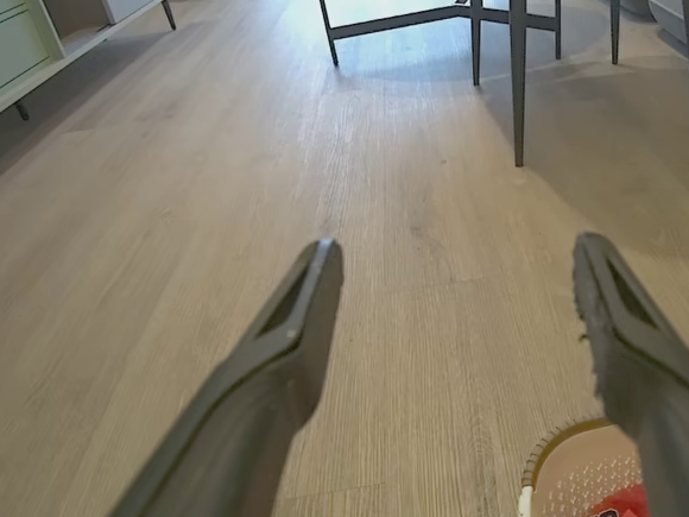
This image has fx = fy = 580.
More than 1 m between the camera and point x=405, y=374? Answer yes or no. no
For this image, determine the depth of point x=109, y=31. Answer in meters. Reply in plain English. In this image, the depth of point x=109, y=31 is roughly 1.989 m.
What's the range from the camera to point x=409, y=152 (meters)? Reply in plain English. From the lens, point x=409, y=152 is about 1.262 m away.
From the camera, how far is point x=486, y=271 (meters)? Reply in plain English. The camera is separated from point x=486, y=271 by 0.899 m.
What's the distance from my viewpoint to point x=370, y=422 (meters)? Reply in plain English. Point x=370, y=422 lies at roughly 0.743 m from the camera.
